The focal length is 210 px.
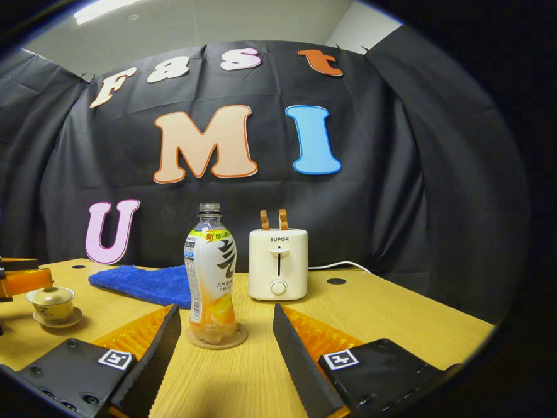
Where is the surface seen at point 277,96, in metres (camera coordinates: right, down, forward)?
(0.026, -0.501, 0.684)

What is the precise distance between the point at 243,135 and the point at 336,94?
44.5 centimetres

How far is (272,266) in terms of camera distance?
385mm

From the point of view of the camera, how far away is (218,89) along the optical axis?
69.1 centimetres

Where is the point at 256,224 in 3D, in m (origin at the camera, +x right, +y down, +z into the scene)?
(-0.071, 0.057, 0.655)

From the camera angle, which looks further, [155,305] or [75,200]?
[75,200]

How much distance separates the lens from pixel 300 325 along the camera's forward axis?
10.8cm

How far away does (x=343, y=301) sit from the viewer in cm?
38.3

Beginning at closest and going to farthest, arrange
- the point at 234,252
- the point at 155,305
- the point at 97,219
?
the point at 234,252
the point at 155,305
the point at 97,219

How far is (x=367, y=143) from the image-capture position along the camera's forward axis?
658mm

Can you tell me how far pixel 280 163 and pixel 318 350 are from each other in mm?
634

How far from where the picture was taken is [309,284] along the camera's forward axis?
51.4 cm

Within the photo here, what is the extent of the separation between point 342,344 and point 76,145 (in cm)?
134.1

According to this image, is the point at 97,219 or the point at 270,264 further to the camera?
the point at 97,219

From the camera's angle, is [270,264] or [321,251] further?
[321,251]

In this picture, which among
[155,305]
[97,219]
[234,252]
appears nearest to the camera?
[234,252]

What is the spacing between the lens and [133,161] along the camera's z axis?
0.648 meters

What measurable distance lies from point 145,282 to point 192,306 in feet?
0.794

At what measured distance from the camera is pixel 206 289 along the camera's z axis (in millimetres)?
202

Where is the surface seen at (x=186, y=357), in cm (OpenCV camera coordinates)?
(-9.9, 21.0, 16.5)

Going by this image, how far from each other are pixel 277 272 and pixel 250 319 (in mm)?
119

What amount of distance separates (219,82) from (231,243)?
843mm

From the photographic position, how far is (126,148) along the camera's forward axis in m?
0.650
